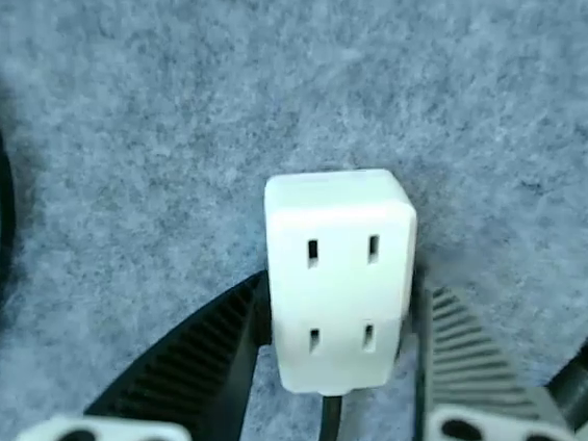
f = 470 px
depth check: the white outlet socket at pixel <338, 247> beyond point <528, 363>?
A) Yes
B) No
B
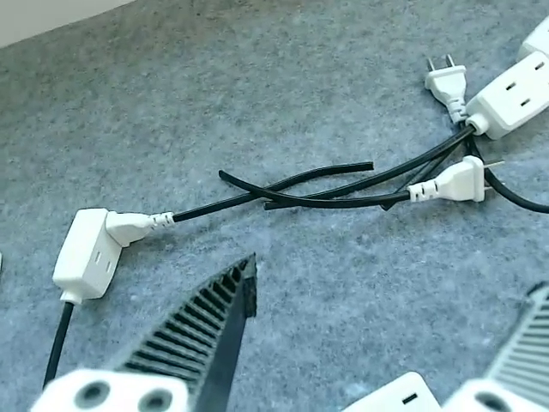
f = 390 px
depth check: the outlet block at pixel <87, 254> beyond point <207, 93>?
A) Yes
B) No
B
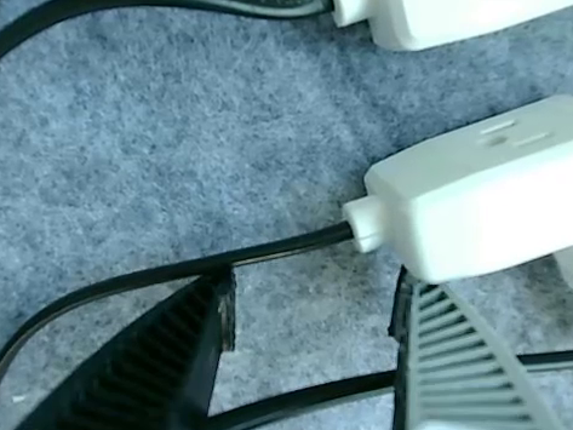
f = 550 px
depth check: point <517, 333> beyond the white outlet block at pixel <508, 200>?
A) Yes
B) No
A
